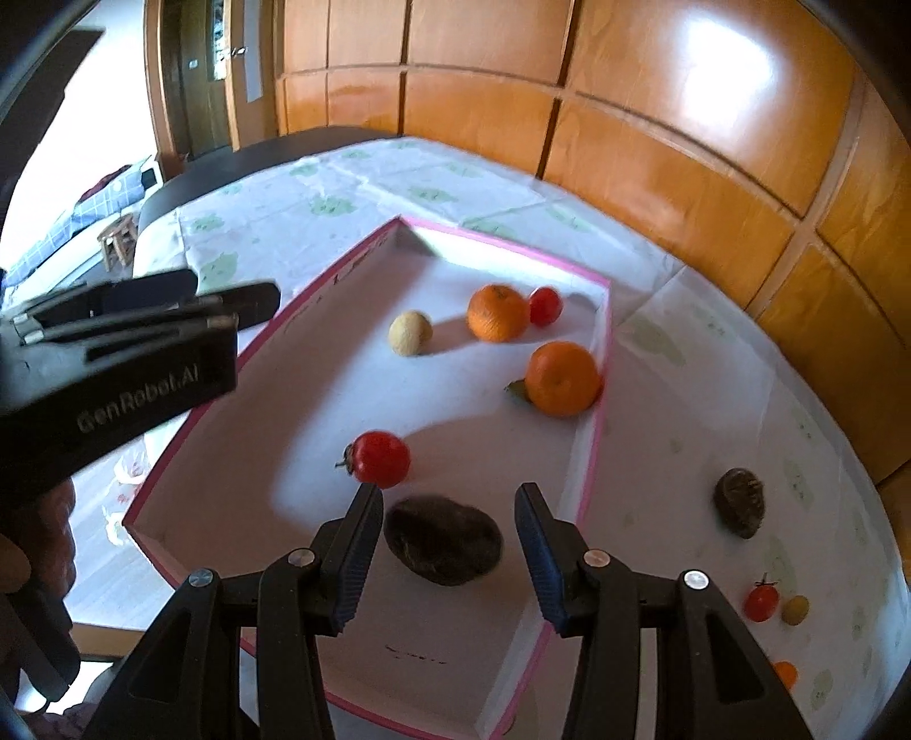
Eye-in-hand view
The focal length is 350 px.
Find the true width of the pale round fruit at pixel (408,333). -> Approx. 0.9 inches.
What's the z-distance of the pink-rimmed white tray from the camera? -> Approx. 6.0 inches.
Camera distance of the dark brown fruit at pixel (441,547)? -> Approx. 4.8 inches.
